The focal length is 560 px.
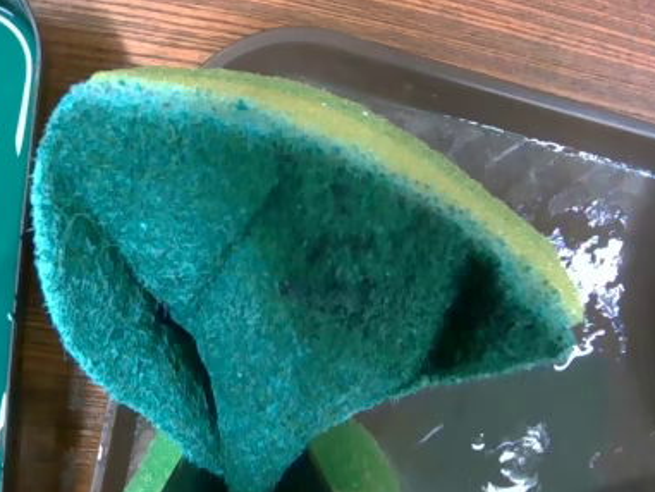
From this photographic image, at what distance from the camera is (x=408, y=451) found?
24.4 centimetres

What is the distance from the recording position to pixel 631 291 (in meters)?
0.250

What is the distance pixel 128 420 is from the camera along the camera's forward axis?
0.204 m

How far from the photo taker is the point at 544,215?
231 mm

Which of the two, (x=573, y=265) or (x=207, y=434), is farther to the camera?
(x=573, y=265)

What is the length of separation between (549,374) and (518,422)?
0.98 inches

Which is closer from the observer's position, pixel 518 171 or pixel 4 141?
pixel 4 141

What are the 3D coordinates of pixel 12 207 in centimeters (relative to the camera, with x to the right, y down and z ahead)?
(-10.8, -1.3, 18.0)

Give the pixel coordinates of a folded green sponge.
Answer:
(286,272)

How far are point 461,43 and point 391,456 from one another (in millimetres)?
167

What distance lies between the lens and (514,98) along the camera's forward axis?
21.0 centimetres

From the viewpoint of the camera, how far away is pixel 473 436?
0.249 metres

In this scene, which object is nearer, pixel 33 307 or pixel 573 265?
pixel 33 307

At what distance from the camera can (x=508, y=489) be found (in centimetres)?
26.1

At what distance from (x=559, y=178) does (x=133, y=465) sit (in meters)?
0.203

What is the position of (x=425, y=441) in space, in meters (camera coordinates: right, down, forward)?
(0.041, 0.083, 0.244)

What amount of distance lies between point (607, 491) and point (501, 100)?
0.624 ft

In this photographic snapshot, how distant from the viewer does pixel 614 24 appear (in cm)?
22.3
